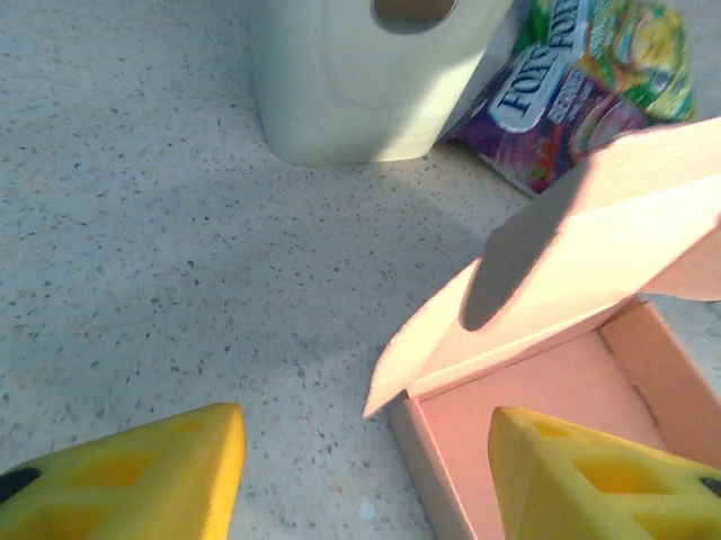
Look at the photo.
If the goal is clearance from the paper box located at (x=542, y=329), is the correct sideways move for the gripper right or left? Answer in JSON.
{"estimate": "left"}
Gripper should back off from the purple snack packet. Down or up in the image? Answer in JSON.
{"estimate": "down"}
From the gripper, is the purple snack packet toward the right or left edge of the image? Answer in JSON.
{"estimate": "right"}
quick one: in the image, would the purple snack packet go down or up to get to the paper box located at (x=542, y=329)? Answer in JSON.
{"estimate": "down"}
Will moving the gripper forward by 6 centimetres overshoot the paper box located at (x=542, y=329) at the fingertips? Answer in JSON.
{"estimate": false}
